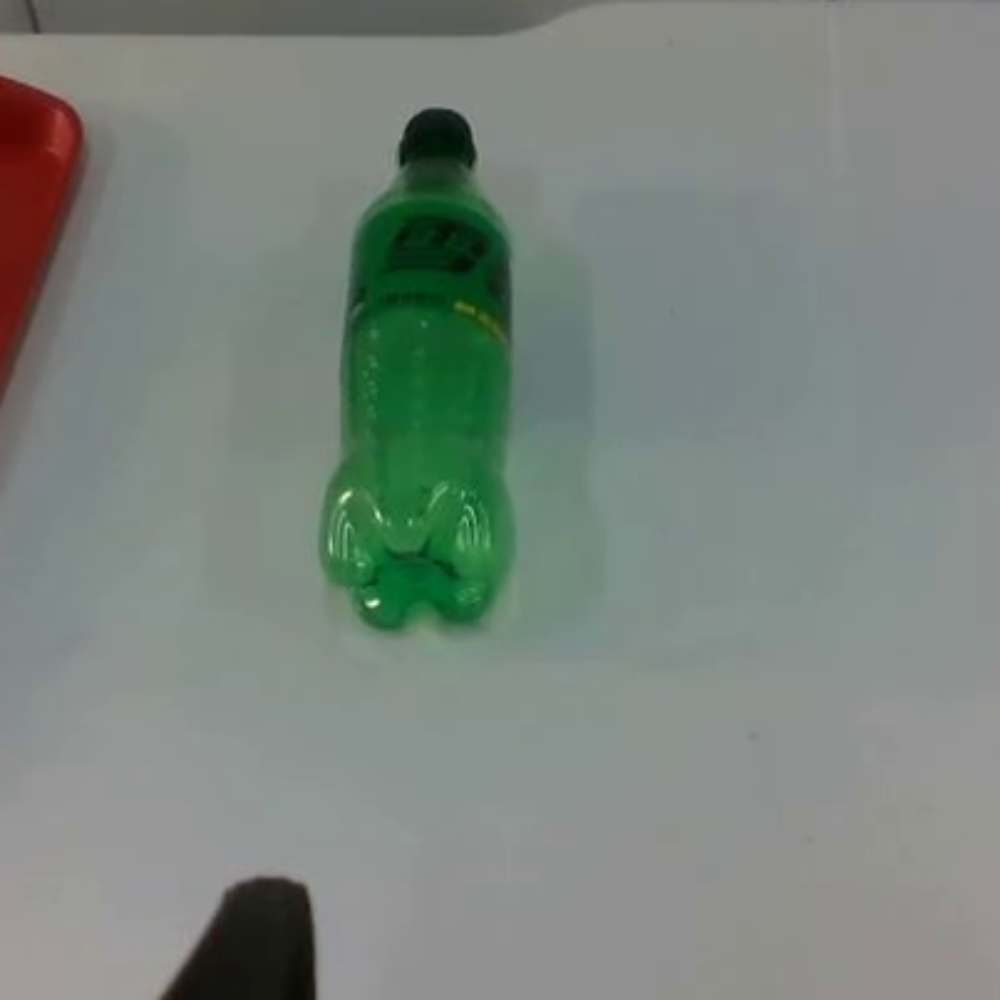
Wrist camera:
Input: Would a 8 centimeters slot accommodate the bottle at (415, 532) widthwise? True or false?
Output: true
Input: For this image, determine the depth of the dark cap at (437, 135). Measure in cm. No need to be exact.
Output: 59 centimeters
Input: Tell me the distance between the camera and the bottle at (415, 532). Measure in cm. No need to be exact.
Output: 46 centimeters
